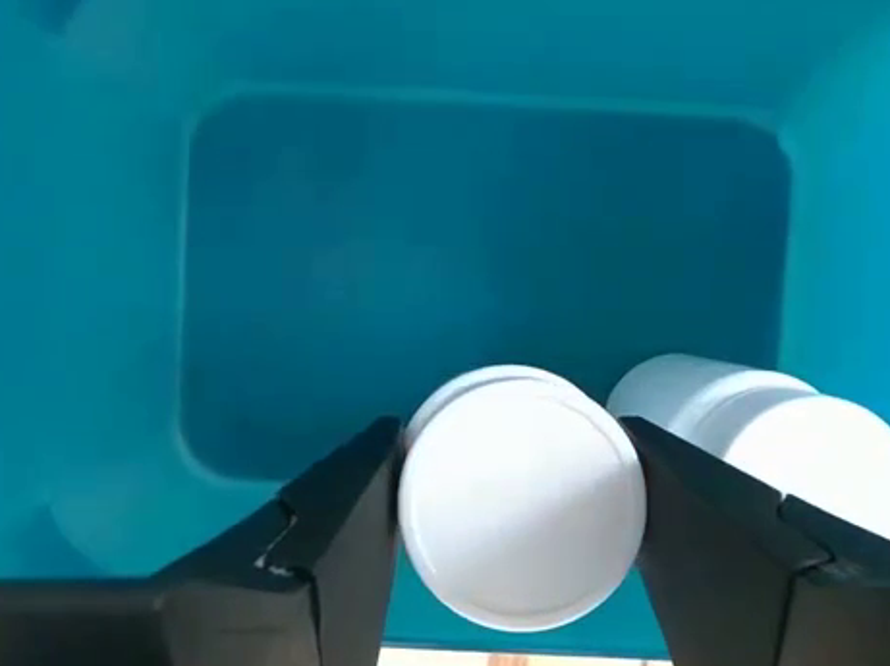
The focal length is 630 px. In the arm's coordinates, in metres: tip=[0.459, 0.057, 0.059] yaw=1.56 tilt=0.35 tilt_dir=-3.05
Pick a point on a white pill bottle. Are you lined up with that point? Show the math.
White pill bottle: at (522, 499)
Spot straight below the gripper: (525, 449)
Error right in the image ~ -0.001 m
Error up in the image ~ -0.003 m
Image right, in the arm's axes = (cos(yaw), sin(yaw)) = (cos(1.56), sin(1.56)) = (0.011, 1.000)
Image up, in the arm's axes = (-sin(yaw), cos(yaw)) = (-1.000, 0.011)
Move = error right * image right + error up * image up = -0.001 * (0.011, 1.000) + (-0.003) * (-1.000, 0.011) = (0.003, -0.001) m
New position = tip + move = (0.459, 0.057) + (0.003, -0.001) = (0.462, 0.056) m
Distance to move = sqrt(0.003**2 + (-0.001)**2) = 0.003 m
Lined up (within 0.02 m)? 0.003 < 0.02, so yes
